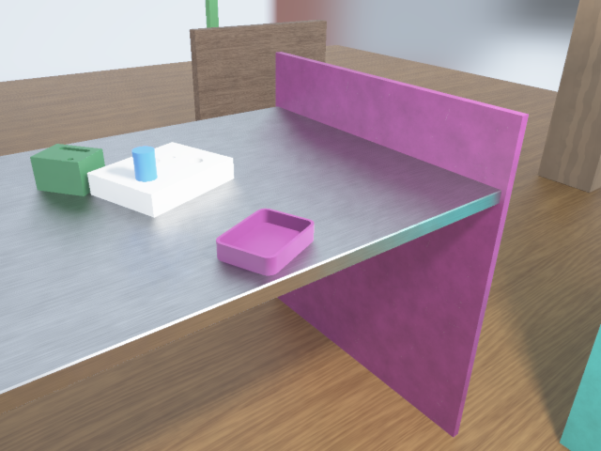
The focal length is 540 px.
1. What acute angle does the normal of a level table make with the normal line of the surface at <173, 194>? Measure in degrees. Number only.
90
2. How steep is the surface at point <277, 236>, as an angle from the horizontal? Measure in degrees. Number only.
0
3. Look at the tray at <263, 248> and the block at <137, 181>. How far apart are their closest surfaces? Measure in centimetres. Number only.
16.7
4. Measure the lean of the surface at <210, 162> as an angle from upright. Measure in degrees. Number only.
89
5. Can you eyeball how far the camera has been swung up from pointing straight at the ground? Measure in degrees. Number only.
63
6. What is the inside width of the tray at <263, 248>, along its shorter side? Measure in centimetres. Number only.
9.5
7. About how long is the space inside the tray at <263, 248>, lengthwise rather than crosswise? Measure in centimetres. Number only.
13.1
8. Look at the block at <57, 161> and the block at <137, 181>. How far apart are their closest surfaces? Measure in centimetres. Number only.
0.8
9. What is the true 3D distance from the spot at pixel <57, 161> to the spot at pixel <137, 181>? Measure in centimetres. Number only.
16.1
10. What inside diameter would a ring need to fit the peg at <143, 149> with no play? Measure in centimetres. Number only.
3.9
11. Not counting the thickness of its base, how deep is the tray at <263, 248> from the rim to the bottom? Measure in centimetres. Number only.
2.5
